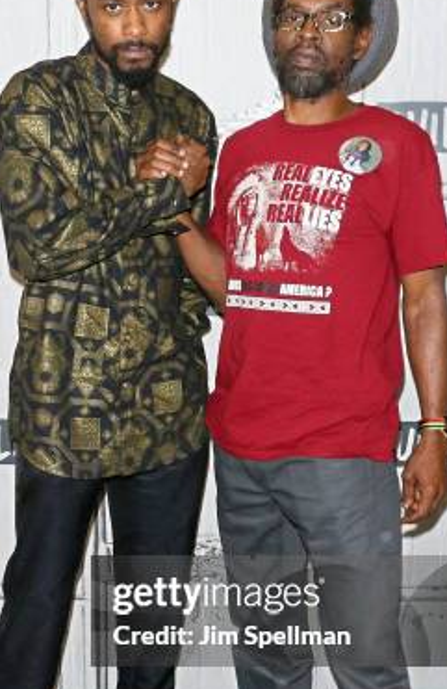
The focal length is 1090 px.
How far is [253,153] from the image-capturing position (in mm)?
2416

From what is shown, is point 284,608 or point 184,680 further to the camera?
point 184,680

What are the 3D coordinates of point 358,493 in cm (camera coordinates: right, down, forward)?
(29, 32, 230)

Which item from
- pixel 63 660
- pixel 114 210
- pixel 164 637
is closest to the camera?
pixel 114 210

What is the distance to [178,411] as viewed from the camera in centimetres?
241

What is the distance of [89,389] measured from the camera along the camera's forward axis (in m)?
2.29

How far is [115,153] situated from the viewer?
7.60 ft

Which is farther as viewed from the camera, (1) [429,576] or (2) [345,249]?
(1) [429,576]

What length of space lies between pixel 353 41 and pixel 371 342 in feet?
2.08

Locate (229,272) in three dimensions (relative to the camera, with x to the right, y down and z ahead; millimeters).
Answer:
(12, -158, 2410)

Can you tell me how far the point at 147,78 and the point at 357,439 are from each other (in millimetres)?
866

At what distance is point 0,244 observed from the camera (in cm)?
294

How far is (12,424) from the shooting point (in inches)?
93.2

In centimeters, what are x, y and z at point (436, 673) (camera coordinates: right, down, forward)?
(64, 98, 320)

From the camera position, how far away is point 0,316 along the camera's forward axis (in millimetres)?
2983

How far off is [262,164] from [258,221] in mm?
133

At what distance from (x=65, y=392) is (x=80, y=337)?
12 cm

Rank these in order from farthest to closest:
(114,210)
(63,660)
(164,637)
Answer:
(63,660)
(164,637)
(114,210)

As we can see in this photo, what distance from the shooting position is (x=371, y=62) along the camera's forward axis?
2.54 meters

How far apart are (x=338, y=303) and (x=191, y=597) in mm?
1184

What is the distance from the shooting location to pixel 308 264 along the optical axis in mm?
2302

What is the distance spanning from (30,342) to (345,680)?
0.99 meters

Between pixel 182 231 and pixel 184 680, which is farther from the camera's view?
pixel 184 680
